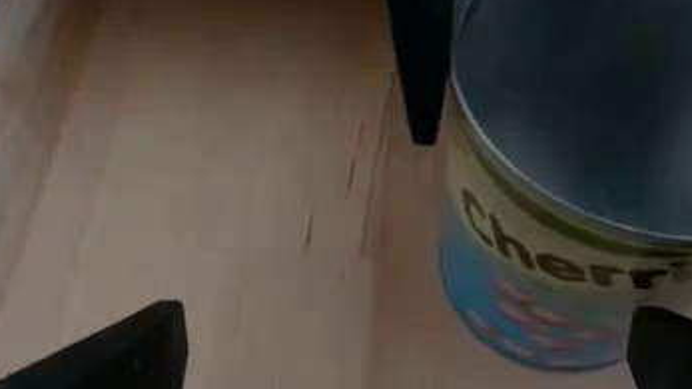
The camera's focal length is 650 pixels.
Question: Please tell me the depth of point x=531, y=14 as seen from the camera. In centimetres, please. Answer in a sentence.
Answer: It's roughly 10.3 cm from the lens.

Question: is the camera less than 9 cm away from point x=292, y=120
Answer: No

Question: What's the camera depth reading for point x=667, y=132 in centimetres? Tell me briefly.
Answer: About 9.2 cm from the camera.

Question: Estimate the distance between the camera and point x=286, y=160. In centimetres, please. Tell me briefly.
Answer: About 21.0 cm.

Question: Quick one: depth of point x=567, y=96 in centimetres? Tell me briefly.
Answer: Depth: 9.7 cm.

